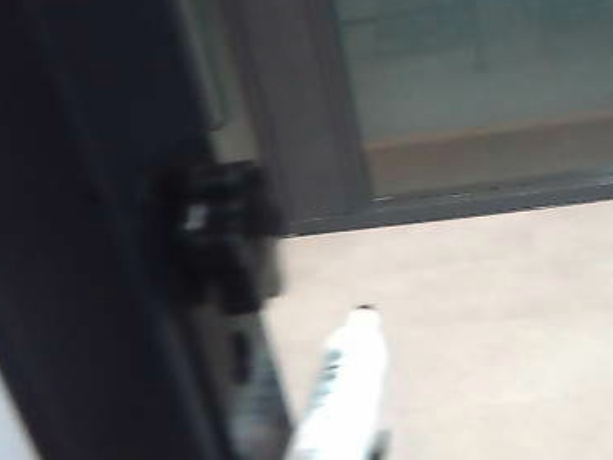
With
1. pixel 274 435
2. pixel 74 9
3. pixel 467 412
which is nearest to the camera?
pixel 74 9

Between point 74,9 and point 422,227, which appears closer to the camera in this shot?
point 74,9

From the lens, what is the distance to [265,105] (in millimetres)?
2181

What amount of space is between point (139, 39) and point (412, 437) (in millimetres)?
1388

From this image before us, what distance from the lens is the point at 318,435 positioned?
0.139 metres

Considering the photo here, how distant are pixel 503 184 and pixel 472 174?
0.099 m

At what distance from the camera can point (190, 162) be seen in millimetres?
117

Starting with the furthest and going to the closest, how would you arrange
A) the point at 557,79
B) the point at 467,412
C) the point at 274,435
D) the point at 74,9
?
the point at 557,79 → the point at 467,412 → the point at 274,435 → the point at 74,9

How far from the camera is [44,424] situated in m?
0.118

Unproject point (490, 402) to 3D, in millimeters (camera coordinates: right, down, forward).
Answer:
(361, 340, 1451)

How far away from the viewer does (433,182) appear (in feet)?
7.401

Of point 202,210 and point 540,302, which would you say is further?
point 540,302

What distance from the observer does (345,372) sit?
15.9 cm

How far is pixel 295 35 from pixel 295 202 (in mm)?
487

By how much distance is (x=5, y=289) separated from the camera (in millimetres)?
105

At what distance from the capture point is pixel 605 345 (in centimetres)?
153.3

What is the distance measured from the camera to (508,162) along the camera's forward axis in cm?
218.7

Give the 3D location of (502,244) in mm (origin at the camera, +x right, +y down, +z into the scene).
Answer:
(542, 38, 2058)

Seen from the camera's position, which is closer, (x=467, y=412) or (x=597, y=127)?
(x=467, y=412)

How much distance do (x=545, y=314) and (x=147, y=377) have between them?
5.558ft

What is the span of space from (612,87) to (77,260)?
2.167 meters

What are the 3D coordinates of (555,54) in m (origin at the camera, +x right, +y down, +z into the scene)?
(0.680, -0.482, 2.033)

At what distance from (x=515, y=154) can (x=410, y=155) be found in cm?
30.8
